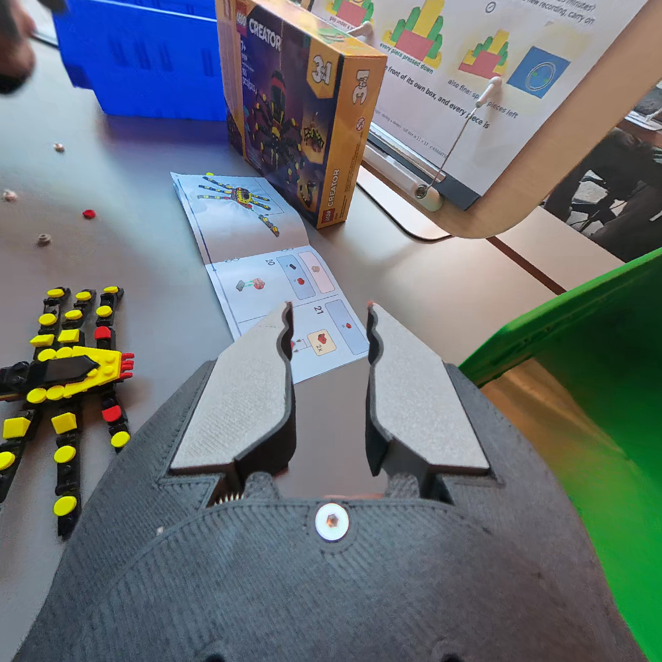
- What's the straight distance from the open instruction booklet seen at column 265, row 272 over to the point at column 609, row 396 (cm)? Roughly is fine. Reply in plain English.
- As the crow flies, the open instruction booklet seen at column 265, row 272 to the point at column 609, row 396 is 32cm.
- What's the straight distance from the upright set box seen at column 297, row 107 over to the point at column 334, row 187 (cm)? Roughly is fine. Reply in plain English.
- As the crow flies, the upright set box seen at column 297, row 107 to the point at column 334, row 187 is 7cm.
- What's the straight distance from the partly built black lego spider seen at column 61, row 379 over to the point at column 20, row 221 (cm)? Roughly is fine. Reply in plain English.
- As the crow flies, the partly built black lego spider seen at column 61, row 379 to the point at column 20, row 221 is 18cm.
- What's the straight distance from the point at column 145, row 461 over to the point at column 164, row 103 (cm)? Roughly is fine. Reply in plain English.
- As the crow flies, the point at column 145, row 461 to the point at column 164, row 103 is 47cm.
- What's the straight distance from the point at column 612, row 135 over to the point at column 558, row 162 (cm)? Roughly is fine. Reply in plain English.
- As the crow flies, the point at column 612, row 135 to the point at column 558, row 162 is 150cm.
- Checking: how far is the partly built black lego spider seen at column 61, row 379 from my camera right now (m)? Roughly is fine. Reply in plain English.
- The partly built black lego spider seen at column 61, row 379 lies at roughly 0.15m from the camera.
